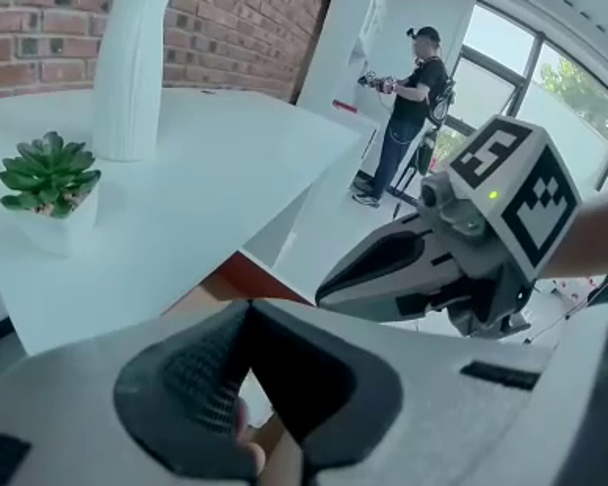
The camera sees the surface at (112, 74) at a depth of 16.2 centimeters.
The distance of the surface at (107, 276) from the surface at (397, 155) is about 247.3 centimeters.
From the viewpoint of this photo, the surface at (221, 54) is 71.8 centimeters away.
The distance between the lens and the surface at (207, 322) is 8.8 centimeters.
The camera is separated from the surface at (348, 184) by 179.8 centimeters.
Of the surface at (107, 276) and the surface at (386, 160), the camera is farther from the surface at (386, 160).
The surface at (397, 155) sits 220.6 centimeters from the camera.
